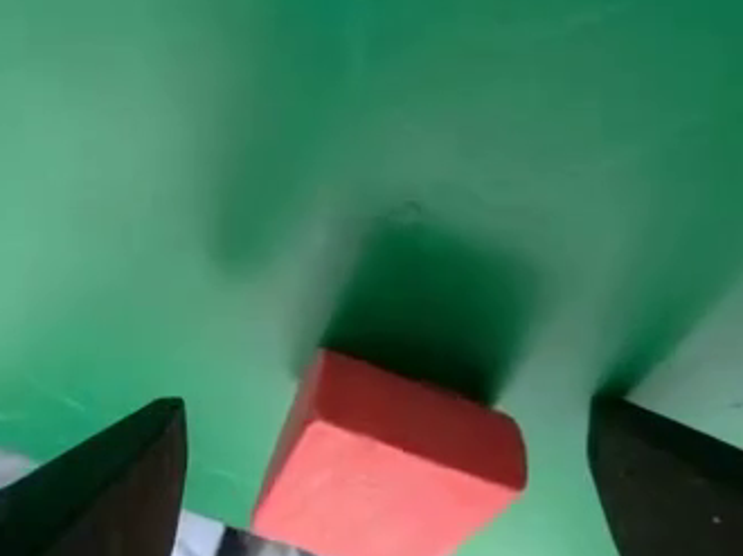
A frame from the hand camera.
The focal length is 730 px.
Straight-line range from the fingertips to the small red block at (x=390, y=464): 0.012 m.
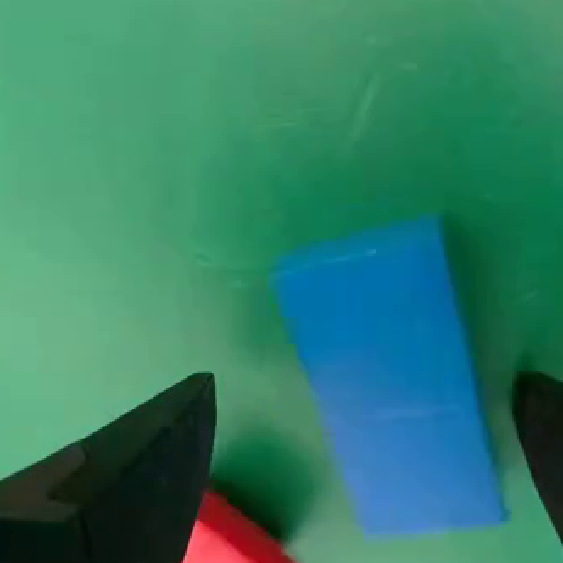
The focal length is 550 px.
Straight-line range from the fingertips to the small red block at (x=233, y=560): 0.058 m.
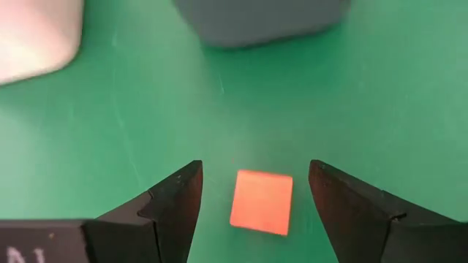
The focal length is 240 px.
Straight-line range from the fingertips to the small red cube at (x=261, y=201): 0.020 m.
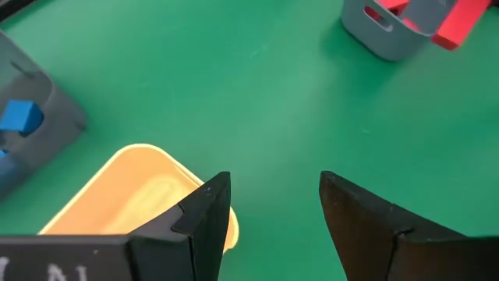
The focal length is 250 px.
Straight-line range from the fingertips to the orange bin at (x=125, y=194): 0.252 m.
